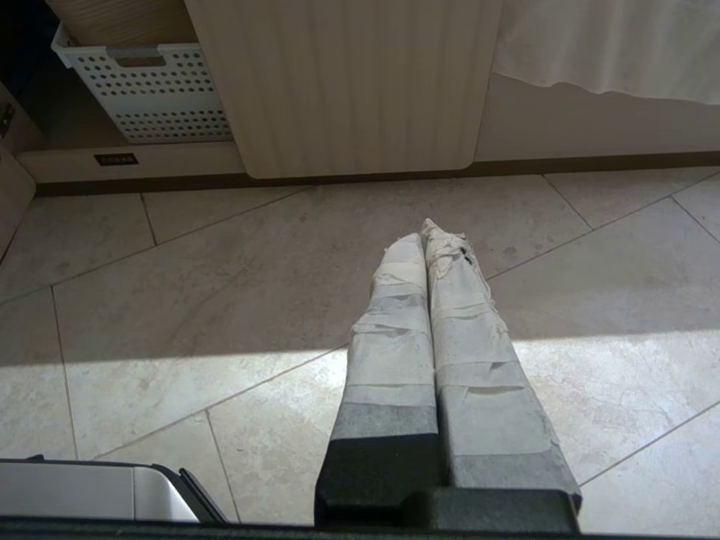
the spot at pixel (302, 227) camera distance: 916 mm
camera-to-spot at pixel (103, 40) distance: 776 mm
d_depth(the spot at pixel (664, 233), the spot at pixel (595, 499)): 227 mm
